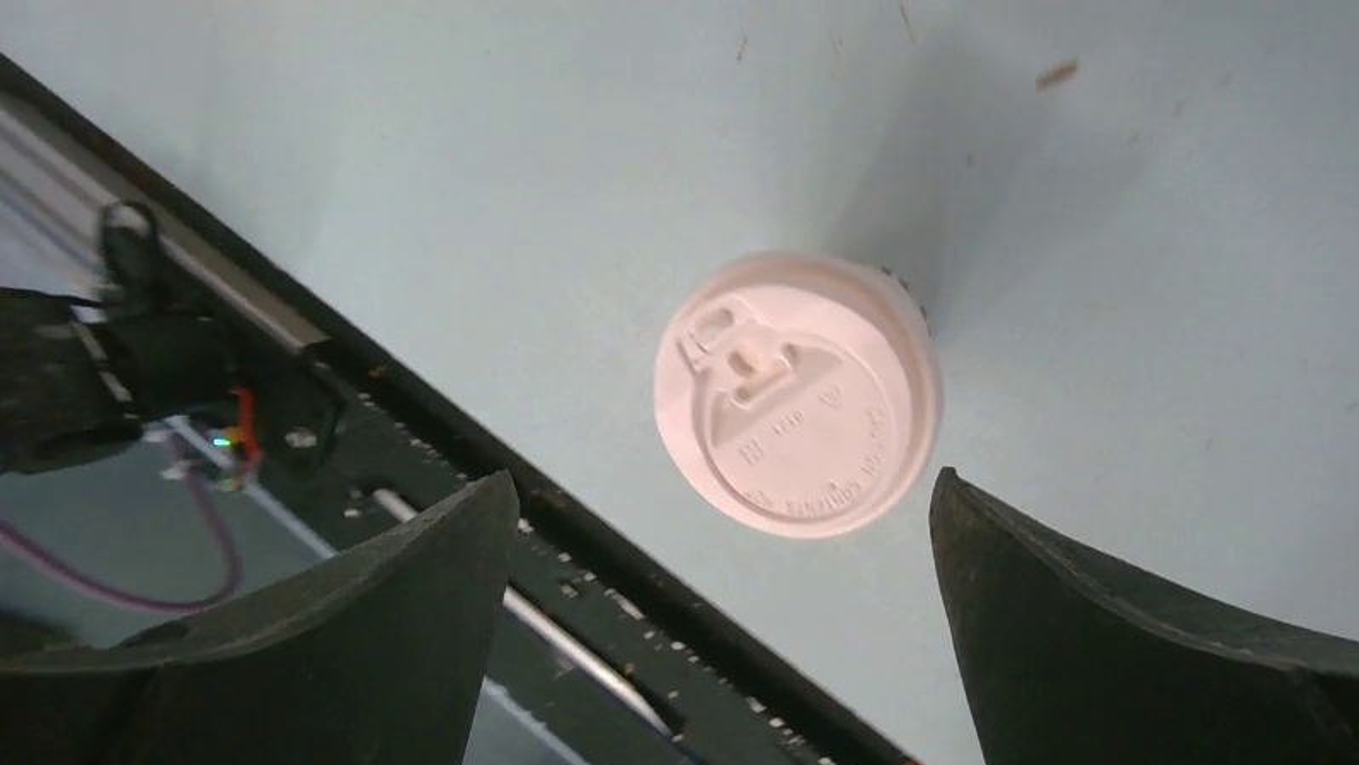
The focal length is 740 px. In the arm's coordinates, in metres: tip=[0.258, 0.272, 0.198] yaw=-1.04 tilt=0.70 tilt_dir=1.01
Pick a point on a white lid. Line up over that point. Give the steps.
White lid: at (799, 384)
Where the gripper would land: (810, 404)
Offset right in the image ≈ -0.003 m
Offset up in the image ≈ 0.006 m
Image right, in the arm's axes = (cos(yaw), sin(yaw)) = (cos(-1.04), sin(-1.04)) = (0.506, -0.862)
Image up, in the arm's axes = (-sin(yaw), cos(yaw)) = (0.862, 0.506)
Move = offset right × image right + offset up × image up = -0.003 × (0.506, -0.862) + 0.006 × (0.862, 0.506) = (0.004, 0.006) m
New position = tip + move = (0.258, 0.272) + (0.004, 0.006) = (0.262, 0.278) m
Length of the move = √(0.004² + 0.006²) = 0.007 m
Lined up to begin with (within 0.02 m)? 0.007 < 0.02, so yes
